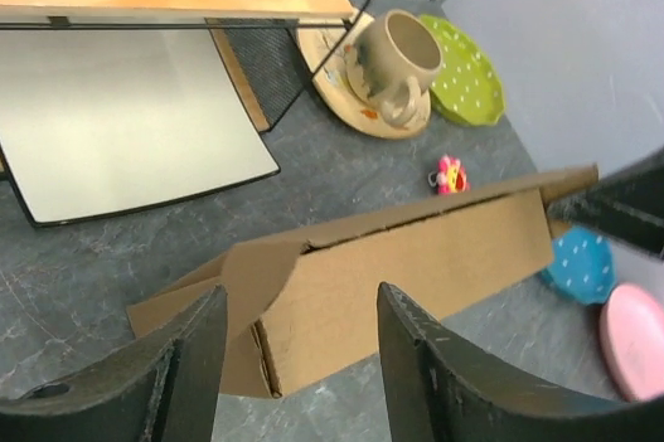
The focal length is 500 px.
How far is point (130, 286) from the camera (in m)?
0.38
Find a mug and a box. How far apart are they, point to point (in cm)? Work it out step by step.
Mug: at (393, 62), depth ≈ 53.4 cm
Box: at (301, 286), depth ≈ 23.7 cm
Offset across the image ≈ 23.3 cm
Depth offset = 53.4 - 23.7 = 29.7 cm
Total distance = √(offset across the image² + depth offset²) = √(23.3² + 29.7²) = 37.7 cm
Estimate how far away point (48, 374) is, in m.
0.33
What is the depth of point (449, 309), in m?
0.30
